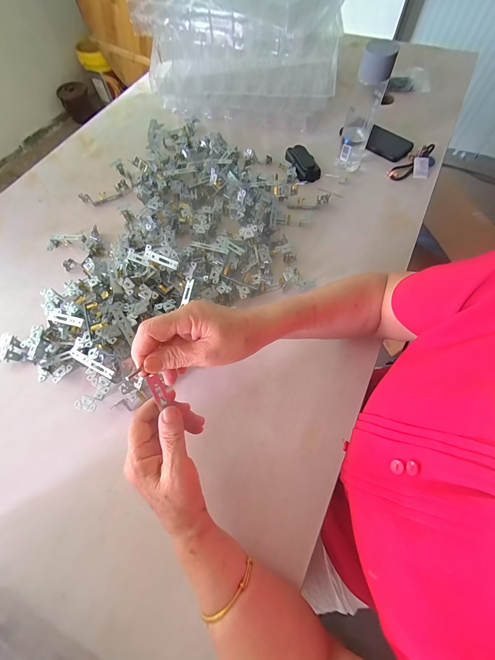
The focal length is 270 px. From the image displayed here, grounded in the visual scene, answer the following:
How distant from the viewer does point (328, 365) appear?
0.426 meters

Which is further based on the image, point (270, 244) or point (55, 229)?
point (55, 229)

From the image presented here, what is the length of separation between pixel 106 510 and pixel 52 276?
1.421 ft

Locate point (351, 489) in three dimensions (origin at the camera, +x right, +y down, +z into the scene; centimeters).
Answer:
(10.8, 16.5, 27.7)

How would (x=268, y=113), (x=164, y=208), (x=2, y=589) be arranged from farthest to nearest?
1. (x=268, y=113)
2. (x=164, y=208)
3. (x=2, y=589)

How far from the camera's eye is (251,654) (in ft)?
0.808

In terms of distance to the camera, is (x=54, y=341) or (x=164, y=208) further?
(x=164, y=208)

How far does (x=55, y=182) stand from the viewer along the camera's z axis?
0.639 meters

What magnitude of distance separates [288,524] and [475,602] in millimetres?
210

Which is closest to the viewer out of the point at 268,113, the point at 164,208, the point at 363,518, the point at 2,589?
the point at 363,518

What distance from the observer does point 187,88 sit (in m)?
0.672

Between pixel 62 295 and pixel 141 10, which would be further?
pixel 141 10

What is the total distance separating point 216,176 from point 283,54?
32.0 cm

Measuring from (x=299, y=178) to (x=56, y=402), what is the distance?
65.2 centimetres

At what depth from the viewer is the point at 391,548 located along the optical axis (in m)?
0.225

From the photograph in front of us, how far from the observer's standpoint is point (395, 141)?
0.656 metres

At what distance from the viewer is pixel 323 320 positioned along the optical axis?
13.38 inches

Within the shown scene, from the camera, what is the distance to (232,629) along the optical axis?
0.255 meters

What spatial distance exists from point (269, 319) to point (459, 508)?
212mm

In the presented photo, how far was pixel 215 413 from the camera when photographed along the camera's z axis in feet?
1.294

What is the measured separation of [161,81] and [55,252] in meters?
0.493

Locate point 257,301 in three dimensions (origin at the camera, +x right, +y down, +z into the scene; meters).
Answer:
(0.019, -0.051, 0.479)

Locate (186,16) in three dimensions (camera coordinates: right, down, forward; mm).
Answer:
(-129, -661, 566)
